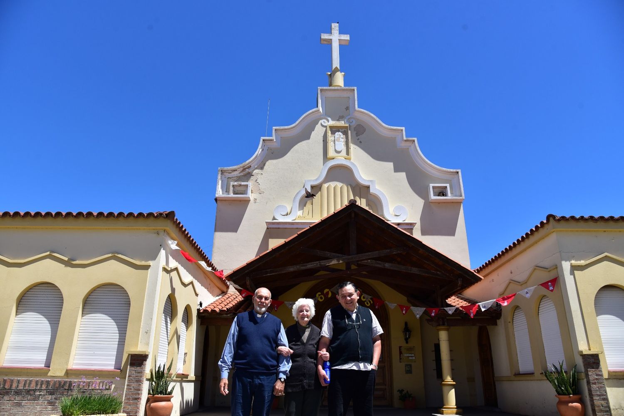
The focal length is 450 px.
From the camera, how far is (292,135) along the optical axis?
15.0m

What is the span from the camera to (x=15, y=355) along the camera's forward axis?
324 inches

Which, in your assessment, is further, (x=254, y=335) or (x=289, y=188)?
(x=289, y=188)

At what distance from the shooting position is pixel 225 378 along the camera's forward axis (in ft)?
14.5

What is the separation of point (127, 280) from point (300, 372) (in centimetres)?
510

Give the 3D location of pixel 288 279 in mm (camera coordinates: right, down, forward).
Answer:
(-586, 1743, 10938)

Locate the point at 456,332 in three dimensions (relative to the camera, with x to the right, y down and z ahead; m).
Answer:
(4.10, 3.53, 12.62)

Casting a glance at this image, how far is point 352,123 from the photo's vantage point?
15.1m

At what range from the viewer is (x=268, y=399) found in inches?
180

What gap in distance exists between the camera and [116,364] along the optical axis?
7984 millimetres

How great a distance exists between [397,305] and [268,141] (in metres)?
6.76

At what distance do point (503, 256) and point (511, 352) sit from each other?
7.47 feet

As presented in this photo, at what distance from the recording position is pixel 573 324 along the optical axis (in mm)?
8336

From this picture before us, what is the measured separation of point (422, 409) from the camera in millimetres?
11164

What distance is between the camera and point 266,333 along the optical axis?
4680 mm

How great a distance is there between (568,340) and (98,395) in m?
8.42

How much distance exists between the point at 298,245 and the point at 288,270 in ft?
1.88

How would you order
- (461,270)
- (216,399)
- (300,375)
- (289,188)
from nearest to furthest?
(300,375)
(461,270)
(216,399)
(289,188)

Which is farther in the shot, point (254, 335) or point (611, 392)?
point (611, 392)

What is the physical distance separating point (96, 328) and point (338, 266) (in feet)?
21.3

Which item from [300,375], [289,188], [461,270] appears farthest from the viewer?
[289,188]

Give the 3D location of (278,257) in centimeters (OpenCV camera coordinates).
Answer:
(-72, 108, 966)

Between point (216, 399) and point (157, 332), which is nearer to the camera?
point (157, 332)
